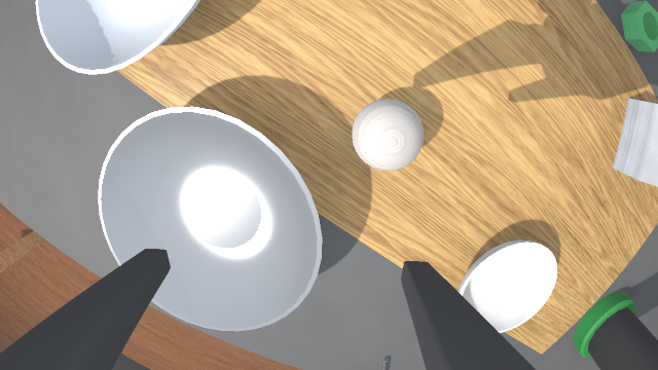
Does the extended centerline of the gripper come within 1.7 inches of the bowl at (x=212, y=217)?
No.
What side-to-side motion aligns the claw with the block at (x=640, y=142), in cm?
right 26.5
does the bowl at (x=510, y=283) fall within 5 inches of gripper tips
No.
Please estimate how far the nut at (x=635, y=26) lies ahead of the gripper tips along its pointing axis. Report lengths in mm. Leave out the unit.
117
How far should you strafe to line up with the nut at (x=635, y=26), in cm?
right 26.1
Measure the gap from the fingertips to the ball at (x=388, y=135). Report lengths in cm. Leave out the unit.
10.8
